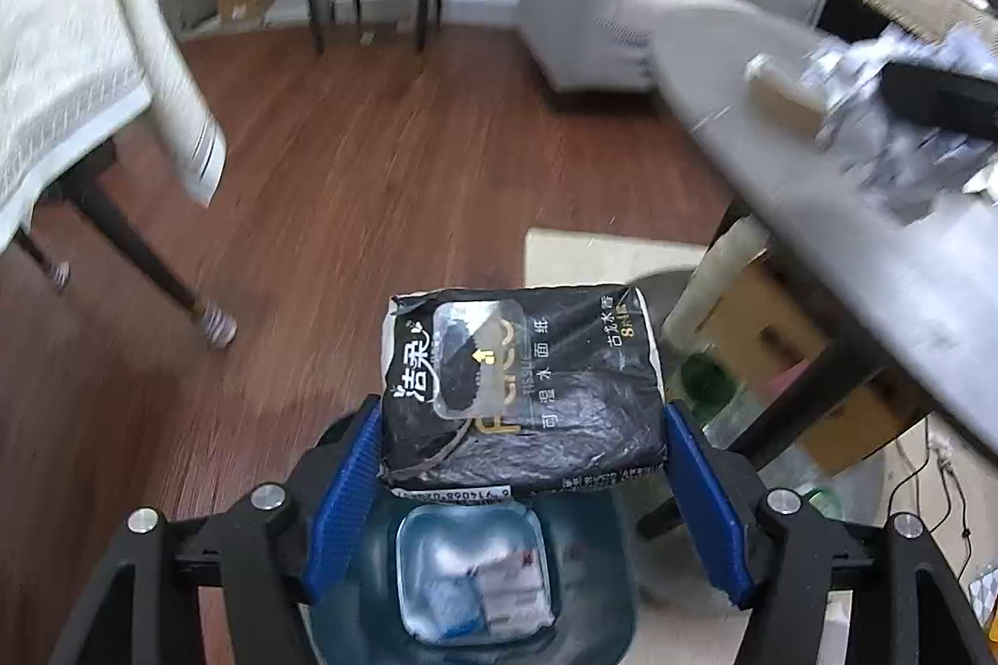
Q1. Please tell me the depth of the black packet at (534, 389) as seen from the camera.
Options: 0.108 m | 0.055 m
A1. 0.108 m

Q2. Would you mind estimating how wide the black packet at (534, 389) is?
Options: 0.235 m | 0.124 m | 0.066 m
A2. 0.066 m

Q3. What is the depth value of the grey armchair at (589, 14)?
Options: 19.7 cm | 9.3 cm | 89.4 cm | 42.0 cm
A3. 89.4 cm

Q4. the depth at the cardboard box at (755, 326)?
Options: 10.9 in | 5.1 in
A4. 10.9 in

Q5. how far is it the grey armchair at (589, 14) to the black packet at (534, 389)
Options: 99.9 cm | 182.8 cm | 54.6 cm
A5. 99.9 cm

